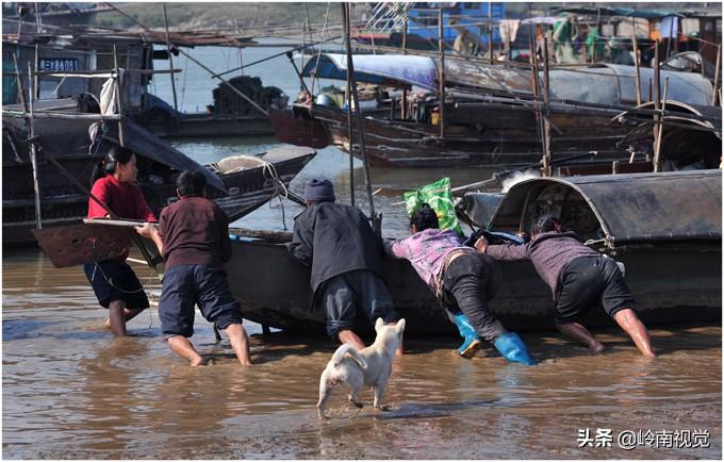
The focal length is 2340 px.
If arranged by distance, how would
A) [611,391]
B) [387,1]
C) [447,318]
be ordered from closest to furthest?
[611,391] < [447,318] < [387,1]

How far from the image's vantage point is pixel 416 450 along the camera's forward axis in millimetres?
10094

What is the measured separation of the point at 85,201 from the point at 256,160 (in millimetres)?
2665

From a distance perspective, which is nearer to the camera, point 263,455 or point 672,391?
point 263,455

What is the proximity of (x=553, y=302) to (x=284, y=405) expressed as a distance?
386cm

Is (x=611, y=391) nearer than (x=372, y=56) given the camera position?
Yes

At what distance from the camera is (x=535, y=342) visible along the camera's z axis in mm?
15016

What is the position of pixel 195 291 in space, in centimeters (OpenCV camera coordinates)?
(-96, 35, 1343)

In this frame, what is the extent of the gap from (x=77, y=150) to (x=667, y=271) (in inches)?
305

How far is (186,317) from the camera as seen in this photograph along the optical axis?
1343cm

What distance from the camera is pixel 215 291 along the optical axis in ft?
44.1

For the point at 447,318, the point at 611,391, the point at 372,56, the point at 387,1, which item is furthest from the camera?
the point at 372,56

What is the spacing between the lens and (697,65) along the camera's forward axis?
43687mm

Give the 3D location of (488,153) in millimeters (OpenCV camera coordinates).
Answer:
(2118, -1296, 39219)

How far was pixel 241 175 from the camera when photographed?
2384 centimetres

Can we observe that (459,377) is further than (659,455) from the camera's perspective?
Yes

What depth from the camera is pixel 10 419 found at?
448 inches

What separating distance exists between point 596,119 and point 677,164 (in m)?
13.8

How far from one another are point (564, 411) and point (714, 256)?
430 centimetres

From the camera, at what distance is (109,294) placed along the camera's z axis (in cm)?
1489

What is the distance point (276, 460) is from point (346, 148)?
2984cm

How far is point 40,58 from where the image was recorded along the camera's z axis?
141 ft

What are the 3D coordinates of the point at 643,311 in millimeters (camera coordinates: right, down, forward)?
(1882, 537, 15609)
